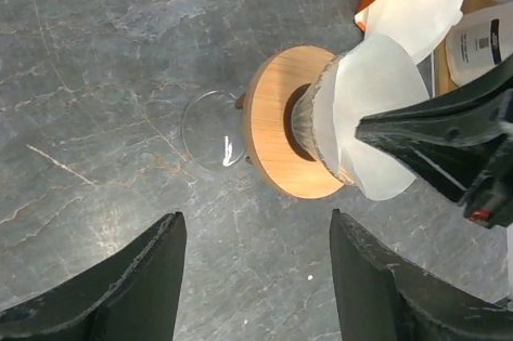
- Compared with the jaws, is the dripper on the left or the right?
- Right.
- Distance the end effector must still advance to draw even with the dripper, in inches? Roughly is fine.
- 6 inches.
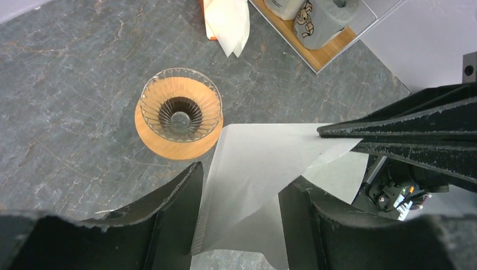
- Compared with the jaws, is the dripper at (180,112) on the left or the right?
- Left.
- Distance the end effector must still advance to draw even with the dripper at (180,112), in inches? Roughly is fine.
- 6 inches.
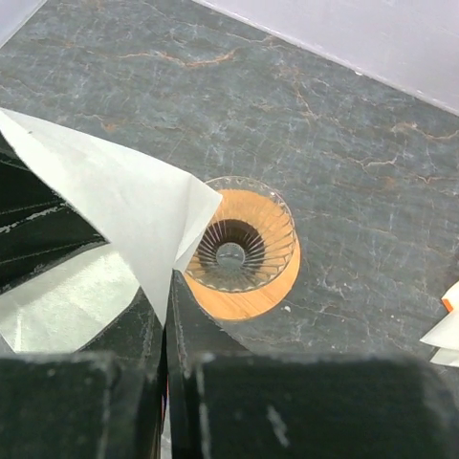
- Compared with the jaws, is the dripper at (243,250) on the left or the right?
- Right.
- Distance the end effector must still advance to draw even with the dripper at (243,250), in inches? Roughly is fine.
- 6 inches.
